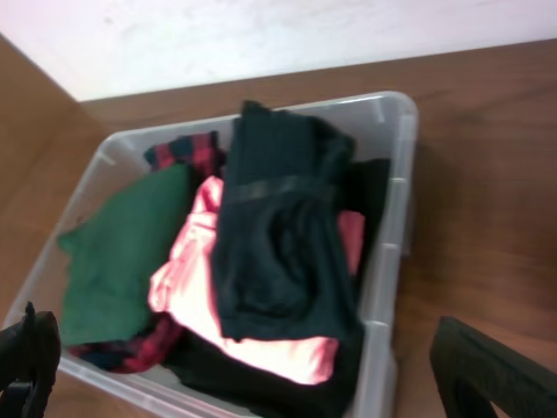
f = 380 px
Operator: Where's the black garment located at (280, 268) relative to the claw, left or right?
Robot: The black garment located at (280, 268) is positioned to the gripper's right.
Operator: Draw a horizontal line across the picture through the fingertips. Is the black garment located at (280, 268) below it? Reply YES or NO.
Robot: NO.
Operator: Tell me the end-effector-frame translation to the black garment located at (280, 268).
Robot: Using the gripper's own axes, the move from the fingertips to the black garment located at (280, 268) is 0.9 in right, 2.5 in down and 5.1 in forward.
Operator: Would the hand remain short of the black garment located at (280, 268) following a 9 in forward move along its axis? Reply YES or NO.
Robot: NO
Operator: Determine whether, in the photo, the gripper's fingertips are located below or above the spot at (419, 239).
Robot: In the photo, the gripper's fingertips are below the spot at (419, 239).
